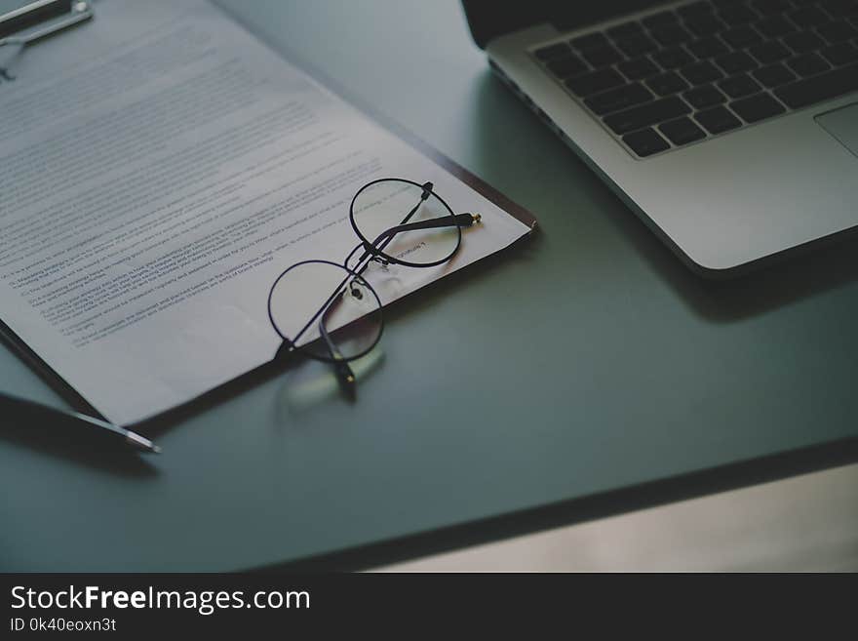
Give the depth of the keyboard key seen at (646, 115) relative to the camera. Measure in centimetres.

61.6 cm

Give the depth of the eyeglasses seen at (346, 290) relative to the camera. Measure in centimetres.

56.2 cm

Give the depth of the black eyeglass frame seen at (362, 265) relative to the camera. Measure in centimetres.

57.3 cm

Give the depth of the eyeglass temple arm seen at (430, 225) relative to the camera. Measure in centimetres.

58.6 cm

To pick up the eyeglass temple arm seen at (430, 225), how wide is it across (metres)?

0.005 m

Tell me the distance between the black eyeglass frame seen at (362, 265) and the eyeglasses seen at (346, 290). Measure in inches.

0.7 in

